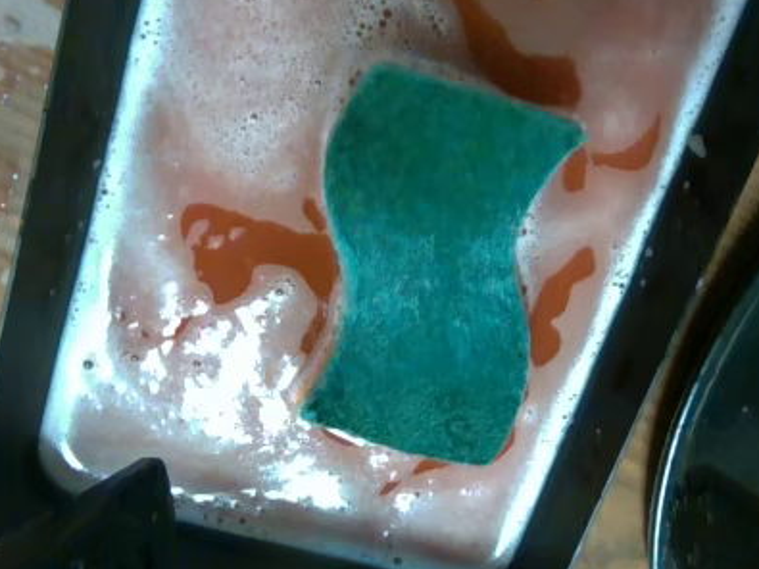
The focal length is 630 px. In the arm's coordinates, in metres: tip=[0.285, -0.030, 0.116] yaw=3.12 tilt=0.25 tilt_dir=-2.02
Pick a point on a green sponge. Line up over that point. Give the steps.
Green sponge: at (429, 273)
Where the gripper would land: (387, 318)
Offset right in the picture ≈ 0.013 m
Offset up in the picture ≈ 0.013 m
Picture right, in the arm's axes = (cos(yaw), sin(yaw)) = (cos(3.12), sin(3.12)) = (-1.000, 0.022)
Picture up, in the arm's axes = (-sin(yaw), cos(yaw)) = (-0.022, -1.000)
Move = offset right × picture right + offset up × picture up = 0.013 × (-1.000, 0.022) + 0.013 × (-0.022, -1.000) = (-0.013, -0.013) m
Target = tip + move = (0.285, -0.030) + (-0.013, -0.013) = (0.272, -0.043) m
Distance to move = √((-0.013)² + (-0.013)²) = 0.018 m
Lined up already (within 0.02 m)? 0.018 < 0.02, so yes
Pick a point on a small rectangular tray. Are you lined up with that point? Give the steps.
Small rectangular tray: at (31, 410)
Where the gripper would land: (387, 318)
Offset right in the picture ≈ -0.115 m
Offset up in the picture ≈ -0.036 m
Picture right, in the arm's axes = (cos(yaw), sin(yaw)) = (cos(3.12), sin(3.12)) = (-1.000, 0.022)
Picture up, in the arm's axes = (-sin(yaw), cos(yaw)) = (-0.022, -1.000)
Move = offset right × picture right + offset up × picture up = -0.115 × (-1.000, 0.022) + (-0.036) × (-0.022, -1.000) = (0.116, 0.033) m
Target = tip + move = (0.285, -0.030) + (0.116, 0.033) = (0.401, 0.003) m
Distance to move = √(0.116² + 0.033²) = 0.121 m
Lined up (within 0.02 m)? 0.121 ≥ 0.02, so no
